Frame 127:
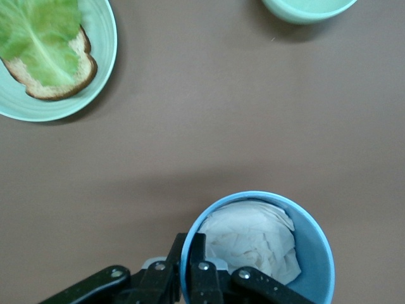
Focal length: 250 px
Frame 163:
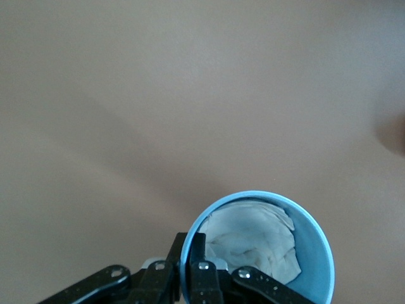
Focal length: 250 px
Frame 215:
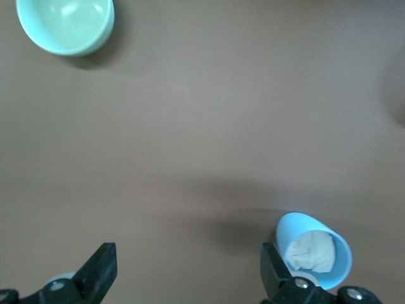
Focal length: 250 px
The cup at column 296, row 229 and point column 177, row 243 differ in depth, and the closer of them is the cup at column 296, row 229.
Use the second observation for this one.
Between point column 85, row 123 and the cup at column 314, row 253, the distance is 13.2 in.
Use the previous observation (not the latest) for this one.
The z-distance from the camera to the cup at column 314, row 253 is 5.6 in.
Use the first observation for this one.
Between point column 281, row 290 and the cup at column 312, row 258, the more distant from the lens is the cup at column 312, row 258.
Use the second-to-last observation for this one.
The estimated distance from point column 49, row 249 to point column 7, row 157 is 6.1 in.
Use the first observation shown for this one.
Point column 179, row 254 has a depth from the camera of 5.3 in.
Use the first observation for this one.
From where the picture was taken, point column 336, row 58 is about 12.8 in away.
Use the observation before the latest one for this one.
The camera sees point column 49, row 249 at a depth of 15.1 in.
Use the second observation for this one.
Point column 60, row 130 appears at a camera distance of 14.1 in.
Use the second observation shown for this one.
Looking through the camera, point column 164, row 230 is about 14.9 in away.
